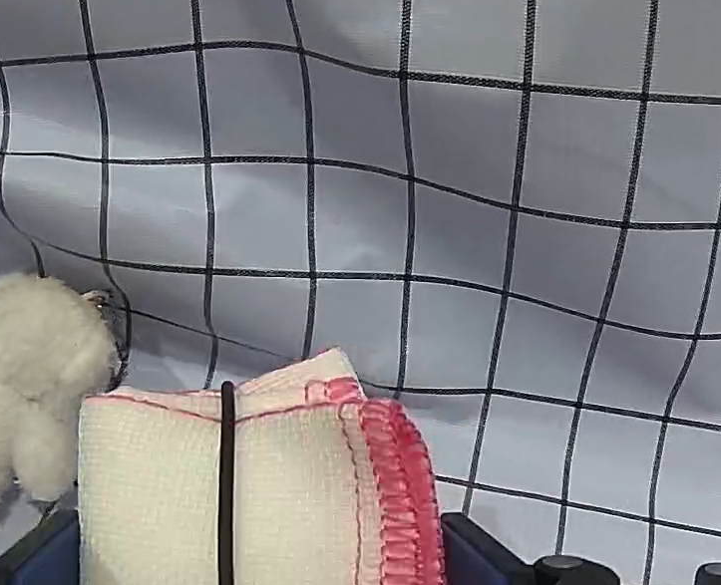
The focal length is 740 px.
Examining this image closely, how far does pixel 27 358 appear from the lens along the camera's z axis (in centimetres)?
22.1

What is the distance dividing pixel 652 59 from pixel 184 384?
0.616ft

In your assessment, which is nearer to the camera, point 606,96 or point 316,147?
point 606,96

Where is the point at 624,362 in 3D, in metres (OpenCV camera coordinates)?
(0.090, 0.022, 0.243)

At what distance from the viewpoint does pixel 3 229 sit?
0.719 ft

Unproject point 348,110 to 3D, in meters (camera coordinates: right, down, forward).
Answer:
(-0.003, -0.052, 0.210)

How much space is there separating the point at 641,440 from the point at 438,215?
0.113 metres

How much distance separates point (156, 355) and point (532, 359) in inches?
5.17

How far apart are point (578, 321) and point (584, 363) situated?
0.058 feet

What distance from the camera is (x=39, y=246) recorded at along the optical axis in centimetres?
22.4

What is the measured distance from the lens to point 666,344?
23.3 centimetres

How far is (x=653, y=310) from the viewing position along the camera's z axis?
8.95 inches

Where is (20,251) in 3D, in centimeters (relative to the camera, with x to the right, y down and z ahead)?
(-11.1, -1.5, 22.7)

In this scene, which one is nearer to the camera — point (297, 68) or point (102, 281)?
point (297, 68)

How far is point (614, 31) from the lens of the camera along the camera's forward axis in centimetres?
18.1

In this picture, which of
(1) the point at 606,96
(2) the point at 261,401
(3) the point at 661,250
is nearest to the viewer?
(2) the point at 261,401

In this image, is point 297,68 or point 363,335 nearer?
point 297,68

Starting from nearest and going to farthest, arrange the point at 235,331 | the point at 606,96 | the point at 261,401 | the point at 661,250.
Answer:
the point at 261,401, the point at 606,96, the point at 661,250, the point at 235,331

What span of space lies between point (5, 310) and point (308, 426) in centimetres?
15.3

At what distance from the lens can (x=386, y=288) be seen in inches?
9.26

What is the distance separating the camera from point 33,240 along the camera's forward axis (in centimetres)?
22.1

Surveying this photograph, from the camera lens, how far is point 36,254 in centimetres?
22.7

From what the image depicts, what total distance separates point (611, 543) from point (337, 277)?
0.130 m
